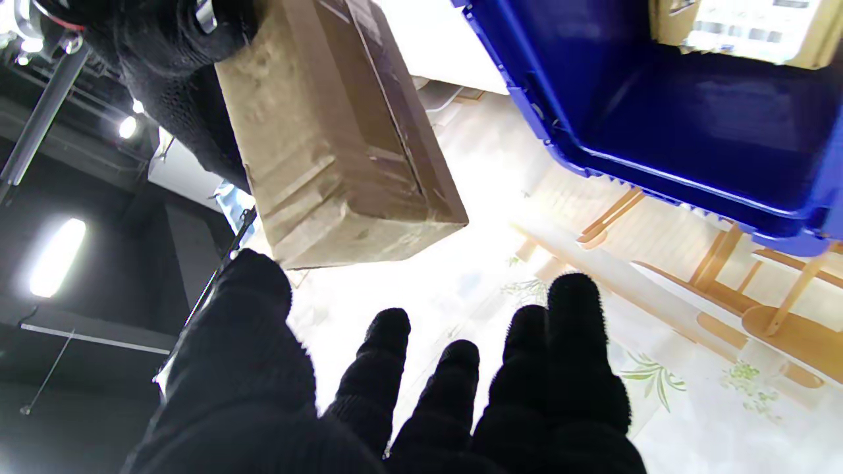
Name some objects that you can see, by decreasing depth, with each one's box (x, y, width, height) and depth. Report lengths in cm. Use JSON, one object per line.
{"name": "fluorescent light", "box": [119, 117, 18, 23], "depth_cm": 440.4}
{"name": "fluorescent light", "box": [30, 219, 56, 79], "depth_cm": 273.1}
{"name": "wooden chair", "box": [576, 188, 69, 62], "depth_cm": 61.3}
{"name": "wooden chair", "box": [632, 224, 207, 164], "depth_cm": 51.3}
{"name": "wooden chair", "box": [742, 249, 101, 135], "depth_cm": 45.8}
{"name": "blue plastic bin", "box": [453, 0, 390, 256], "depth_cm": 23.9}

